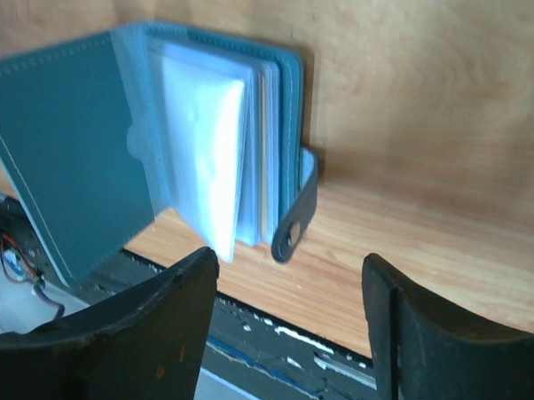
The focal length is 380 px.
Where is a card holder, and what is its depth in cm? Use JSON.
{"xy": [141, 115], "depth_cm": 18.7}
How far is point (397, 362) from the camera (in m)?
0.092
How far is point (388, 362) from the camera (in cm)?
10.3
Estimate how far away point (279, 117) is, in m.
0.159
